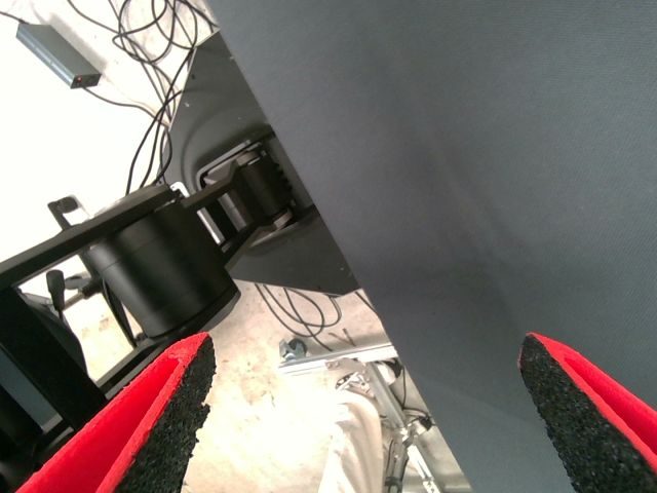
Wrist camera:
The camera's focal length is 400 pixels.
1. The spot at (x=500, y=19) closer than the spot at (x=432, y=388)? (yes/no)
yes
2. Estimate the camera's range to the spot at (x=255, y=296). Round it.
The camera's distance to the spot at (x=255, y=296) comes out to 143 cm.
3. From the camera's point of view, how much farther is the spot at (x=457, y=445) than the spot at (x=635, y=332)? Round it.
The camera's distance to the spot at (x=457, y=445) is greater than its distance to the spot at (x=635, y=332) by 6 cm.
4. How far back from the lens is the spot at (x=160, y=15)? Round it.
Looking through the camera, the spot at (x=160, y=15) is about 109 cm away.
5. what is distance of the spot at (x=540, y=163) to the camera
Round it.
The distance between the lens and the spot at (x=540, y=163) is 16 cm.
6. Measure the straight-line distance from the spot at (x=255, y=296) to the spot at (x=500, y=19). Round it.
The Euclidean distance from the spot at (x=255, y=296) to the spot at (x=500, y=19) measures 136 cm.
